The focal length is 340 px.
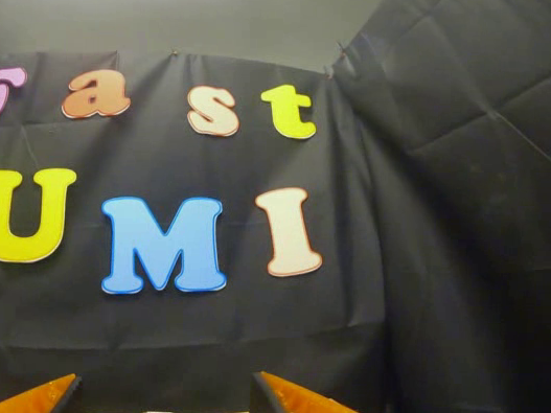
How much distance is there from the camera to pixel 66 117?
2.849ft

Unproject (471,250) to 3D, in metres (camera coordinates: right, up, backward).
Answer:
(0.429, -0.087, -0.643)

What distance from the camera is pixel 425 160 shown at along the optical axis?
793mm

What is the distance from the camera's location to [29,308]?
63.5 centimetres

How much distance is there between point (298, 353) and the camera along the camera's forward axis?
2.499 feet

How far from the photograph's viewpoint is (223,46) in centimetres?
222.6

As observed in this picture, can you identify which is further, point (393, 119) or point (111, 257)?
point (393, 119)

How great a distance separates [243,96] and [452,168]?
2.224 ft

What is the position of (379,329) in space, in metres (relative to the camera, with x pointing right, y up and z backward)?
(0.277, -0.333, -0.781)

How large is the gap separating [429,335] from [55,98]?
127.8cm

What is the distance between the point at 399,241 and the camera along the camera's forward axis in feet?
2.68

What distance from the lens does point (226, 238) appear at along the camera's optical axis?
0.84m

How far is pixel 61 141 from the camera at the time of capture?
0.83 metres

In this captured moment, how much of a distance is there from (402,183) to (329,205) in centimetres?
21.2

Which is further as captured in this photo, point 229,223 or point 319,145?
point 319,145

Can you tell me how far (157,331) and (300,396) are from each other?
701 mm

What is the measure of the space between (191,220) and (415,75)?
29.64 inches

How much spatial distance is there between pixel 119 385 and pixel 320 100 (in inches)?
44.35

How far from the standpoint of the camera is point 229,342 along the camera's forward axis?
2.444 feet

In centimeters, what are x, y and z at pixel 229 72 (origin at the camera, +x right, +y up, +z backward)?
(-12.7, 53.1, -109.8)
